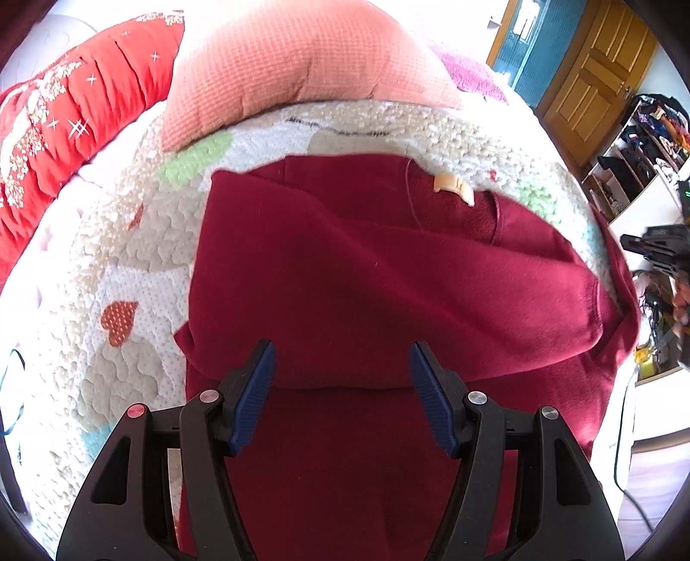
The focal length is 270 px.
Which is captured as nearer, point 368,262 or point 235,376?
point 235,376

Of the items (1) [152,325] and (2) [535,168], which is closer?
(1) [152,325]

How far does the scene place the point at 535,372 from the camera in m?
0.139

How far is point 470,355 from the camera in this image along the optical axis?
0.142 meters

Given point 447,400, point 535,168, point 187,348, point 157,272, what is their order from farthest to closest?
point 535,168 → point 157,272 → point 187,348 → point 447,400

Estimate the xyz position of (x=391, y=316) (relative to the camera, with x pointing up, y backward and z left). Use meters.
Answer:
(-0.019, -0.146, -0.028)

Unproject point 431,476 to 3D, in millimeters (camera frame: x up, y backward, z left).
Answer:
(-108, -114, -50)

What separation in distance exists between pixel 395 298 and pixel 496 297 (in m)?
0.075

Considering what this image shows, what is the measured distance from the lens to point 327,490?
0.360 feet

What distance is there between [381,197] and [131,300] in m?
0.204

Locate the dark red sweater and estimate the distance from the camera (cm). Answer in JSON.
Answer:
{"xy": [366, 276], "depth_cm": 15.3}

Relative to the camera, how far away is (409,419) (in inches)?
5.00

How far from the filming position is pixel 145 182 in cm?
19.7

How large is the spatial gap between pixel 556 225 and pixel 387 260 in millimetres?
219

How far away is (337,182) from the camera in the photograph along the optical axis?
0.190 m

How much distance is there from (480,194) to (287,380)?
0.222m

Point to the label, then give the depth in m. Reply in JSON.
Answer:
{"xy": [453, 187], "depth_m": 0.200}

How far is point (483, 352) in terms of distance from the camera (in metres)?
0.143

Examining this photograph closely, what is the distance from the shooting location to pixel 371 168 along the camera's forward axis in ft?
0.652
